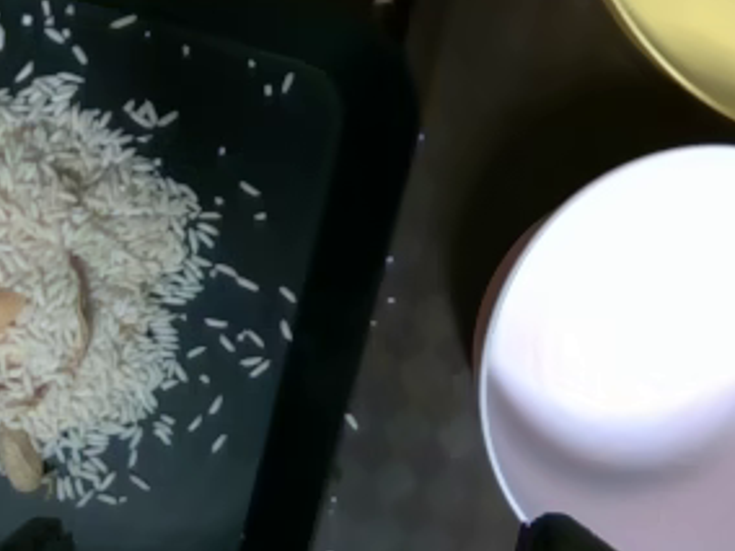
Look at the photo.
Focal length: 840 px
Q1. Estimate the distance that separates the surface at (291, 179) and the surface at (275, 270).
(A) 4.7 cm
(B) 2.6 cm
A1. (B) 2.6 cm

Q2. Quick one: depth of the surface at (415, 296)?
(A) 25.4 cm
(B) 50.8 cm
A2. (A) 25.4 cm

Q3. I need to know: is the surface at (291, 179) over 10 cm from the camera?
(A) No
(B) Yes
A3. (B) Yes

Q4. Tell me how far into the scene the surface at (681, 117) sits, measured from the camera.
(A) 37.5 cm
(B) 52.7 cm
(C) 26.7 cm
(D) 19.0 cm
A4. (C) 26.7 cm

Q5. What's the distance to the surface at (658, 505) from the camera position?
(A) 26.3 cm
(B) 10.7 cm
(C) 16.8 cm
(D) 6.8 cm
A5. (A) 26.3 cm

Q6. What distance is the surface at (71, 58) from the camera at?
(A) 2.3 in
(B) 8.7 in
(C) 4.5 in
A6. (B) 8.7 in

